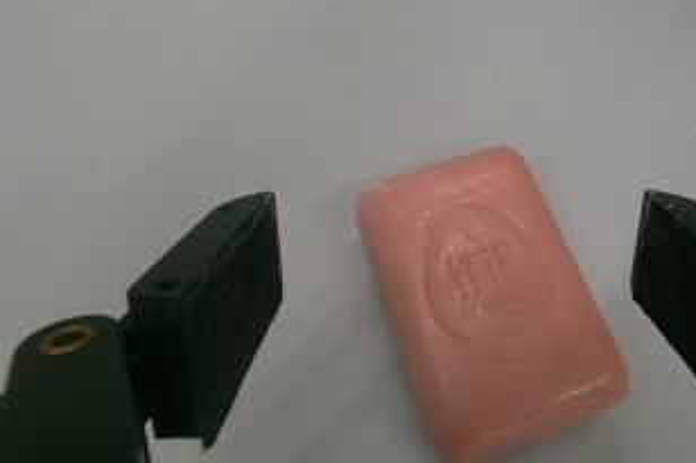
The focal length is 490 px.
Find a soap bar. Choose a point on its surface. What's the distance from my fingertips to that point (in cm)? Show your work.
Where the fingertips would meet: pixel (448, 224), depth: about 11.4 cm
Soap bar: pixel (507, 344), depth: about 12.2 cm
Forward = object depth - fingertip depth = 12.2 - 11.4 = 0.8 cm
Right of the fingertips: about 1.5 cm
Down from the fingertips: about 3.1 cm
Distance = sqrt(forward^2 + right^2 + down^2) = sqrt(0.8^2 + 1.5^2 + 3.1^2) = 3.5 cm
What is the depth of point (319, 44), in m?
0.195
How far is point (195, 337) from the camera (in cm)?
6.6
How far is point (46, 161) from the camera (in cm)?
17.4
